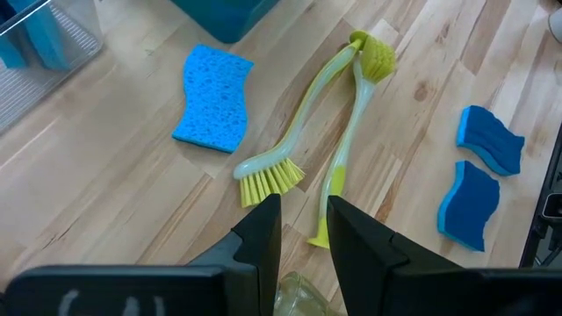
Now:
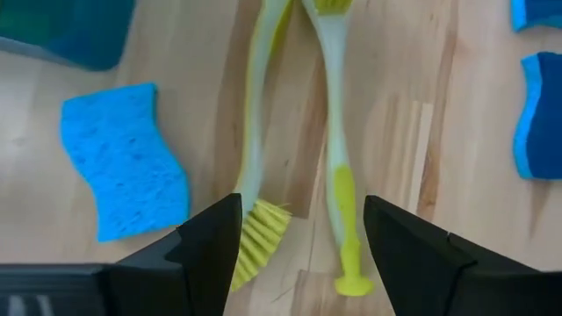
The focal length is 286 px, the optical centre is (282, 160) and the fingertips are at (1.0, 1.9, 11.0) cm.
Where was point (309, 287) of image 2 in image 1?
[287, 239]
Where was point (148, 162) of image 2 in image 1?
[229, 104]
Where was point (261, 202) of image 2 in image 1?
[289, 160]
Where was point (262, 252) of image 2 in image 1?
[278, 189]
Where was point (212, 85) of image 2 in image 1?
[281, 85]
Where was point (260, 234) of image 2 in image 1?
[281, 176]
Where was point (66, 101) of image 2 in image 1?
[198, 44]
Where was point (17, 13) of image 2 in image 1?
out of view
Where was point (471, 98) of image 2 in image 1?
[424, 169]
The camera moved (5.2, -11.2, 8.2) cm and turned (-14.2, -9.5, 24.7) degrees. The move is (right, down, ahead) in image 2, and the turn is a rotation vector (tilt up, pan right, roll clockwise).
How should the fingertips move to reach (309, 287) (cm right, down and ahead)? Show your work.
Match in image 1: (287, 239)
Lens distortion: small
Corrected for the turn = (287, 239) rotated by (14.2, 9.5, -24.7) degrees = (350, 150)
Disparity in y = 150 - 287 = -137 px
Pixels from centre = 150 - 160 = -10 px
Depth = (focal length · move down - pixels from centre · move ahead) / disparity = (286 · (-11.2) - (-10) · 8.2) / (-137) = (-3203.2 - (-82)) / (-137) = -3121.2 / (-137) = 22.8 cm
Right of the camera = (x - centre x) · depth / focal length = (309 - 282) · 22.8 / 286 = 2.2 cm
Down from the camera = (y - centre y) · depth / focal length = (287 - 160) · 22.8 / 286 = 10.1 cm
Offset = (right, down, depth) - fingertips = (2.2, 10.1, 22.8) - (1.0, 1.9, 11.0) = (1.2, 8.2, 11.8) cm
Between the fingers? no
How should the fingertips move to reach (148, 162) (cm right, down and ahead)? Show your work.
Match in image 1: (229, 104)
Lens distortion: small
Corrected for the turn = (229, 104) rotated by (14.2, 9.5, -24.7) degrees = (239, 49)
Disparity in y = 49 - 162 = -113 px
Pixels from centre = 49 - 160 = -111 px
Depth = (focal length · move down - pixels from centre · move ahead) / disparity = (286 · (-11.2) - (-111) · 8.2) / (-113) = (-3203.2 - (-910.2)) / (-113) = -2293 / (-113) = 20.3 cm
Right of the camera = (x - centre x) · depth / focal length = (148 - 282) · 20.3 / 286 = -9.5 cm
Down from the camera = (y - centre y) · depth / focal length = (162 - 160) · 20.3 / 286 = 0.1 cm
Offset = (right, down, depth) - fingertips = (-9.5, 0.1, 20.3) - (1.0, 1.9, 11.0) = (-10.5, -1.8, 9.3) cm
Between the fingers? no
